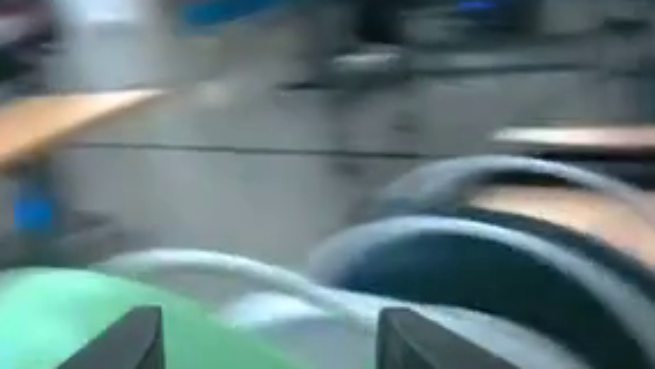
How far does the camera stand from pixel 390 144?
3645 mm

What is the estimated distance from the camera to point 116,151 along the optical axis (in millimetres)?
4472

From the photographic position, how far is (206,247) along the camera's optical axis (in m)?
2.99

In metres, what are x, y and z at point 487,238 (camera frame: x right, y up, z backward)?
(0.062, -0.022, -0.310)

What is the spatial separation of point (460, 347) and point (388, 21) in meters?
3.72

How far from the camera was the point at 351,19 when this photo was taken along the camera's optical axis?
12.404ft

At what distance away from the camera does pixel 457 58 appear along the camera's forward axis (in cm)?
361.3

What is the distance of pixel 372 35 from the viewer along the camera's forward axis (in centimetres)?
377.5

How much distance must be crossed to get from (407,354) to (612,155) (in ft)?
2.55

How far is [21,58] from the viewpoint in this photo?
2.78 m

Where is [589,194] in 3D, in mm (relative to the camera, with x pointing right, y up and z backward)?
(243, -11, -757)

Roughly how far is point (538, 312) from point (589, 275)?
2.3 cm

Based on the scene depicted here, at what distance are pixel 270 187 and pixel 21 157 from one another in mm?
1757

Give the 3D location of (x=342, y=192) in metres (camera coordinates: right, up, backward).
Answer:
(0.049, -0.037, -3.267)

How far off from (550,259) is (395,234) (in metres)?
0.06

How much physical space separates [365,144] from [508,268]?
134.79 inches

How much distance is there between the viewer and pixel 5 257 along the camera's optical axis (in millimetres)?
2962

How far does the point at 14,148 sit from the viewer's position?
5.887 feet
